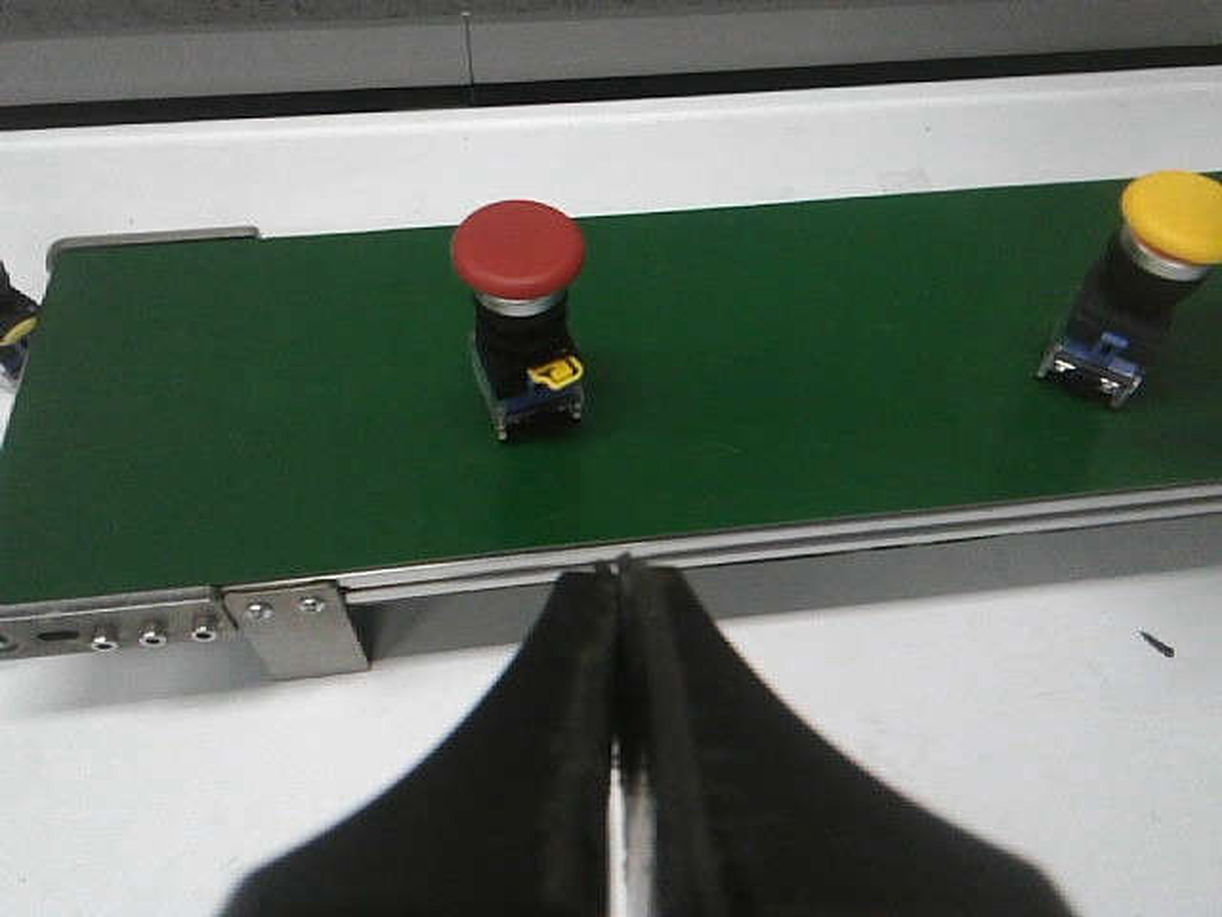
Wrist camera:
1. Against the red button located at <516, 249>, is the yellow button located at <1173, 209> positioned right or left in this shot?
Right
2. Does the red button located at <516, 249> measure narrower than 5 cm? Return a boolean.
True
